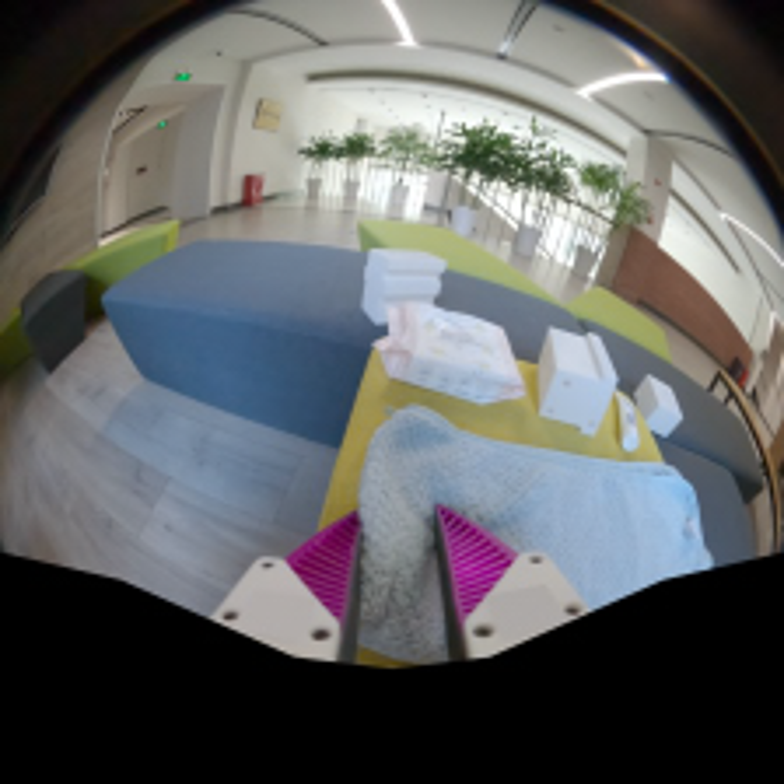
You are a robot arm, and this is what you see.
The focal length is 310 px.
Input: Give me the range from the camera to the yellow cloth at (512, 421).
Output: 29.2 cm
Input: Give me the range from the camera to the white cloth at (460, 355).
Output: 29.9 cm
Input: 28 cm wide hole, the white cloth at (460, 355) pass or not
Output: yes
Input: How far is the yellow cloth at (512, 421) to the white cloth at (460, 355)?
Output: 8.6 cm
